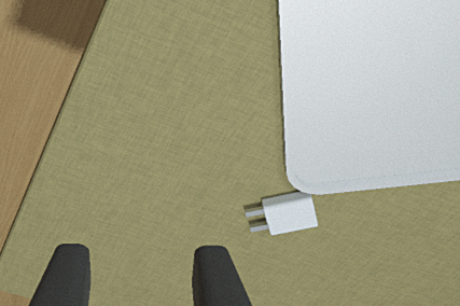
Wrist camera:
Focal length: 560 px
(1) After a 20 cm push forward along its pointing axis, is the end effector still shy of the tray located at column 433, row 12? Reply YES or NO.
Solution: YES.
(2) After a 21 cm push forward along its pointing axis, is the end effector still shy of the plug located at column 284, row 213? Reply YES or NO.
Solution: YES.
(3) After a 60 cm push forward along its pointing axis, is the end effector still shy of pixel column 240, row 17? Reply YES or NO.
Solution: NO.
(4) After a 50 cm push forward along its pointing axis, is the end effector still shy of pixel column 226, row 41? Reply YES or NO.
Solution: NO.
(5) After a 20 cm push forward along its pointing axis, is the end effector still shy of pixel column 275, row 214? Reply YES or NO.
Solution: YES.
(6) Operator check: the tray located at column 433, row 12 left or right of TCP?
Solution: right
